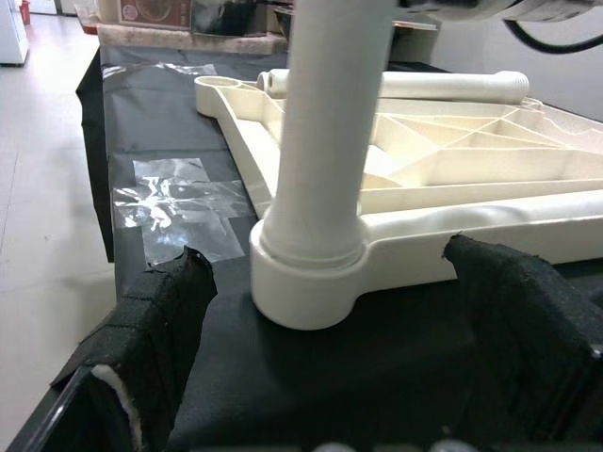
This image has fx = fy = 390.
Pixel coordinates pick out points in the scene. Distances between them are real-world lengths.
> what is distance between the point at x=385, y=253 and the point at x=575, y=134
34.9 centimetres
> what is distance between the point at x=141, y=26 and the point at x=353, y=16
106.0 centimetres
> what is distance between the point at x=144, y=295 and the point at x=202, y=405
8.2 centimetres
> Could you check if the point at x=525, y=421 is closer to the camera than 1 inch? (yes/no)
no
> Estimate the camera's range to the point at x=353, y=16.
11.9 centimetres
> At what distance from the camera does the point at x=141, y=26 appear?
98.1 centimetres
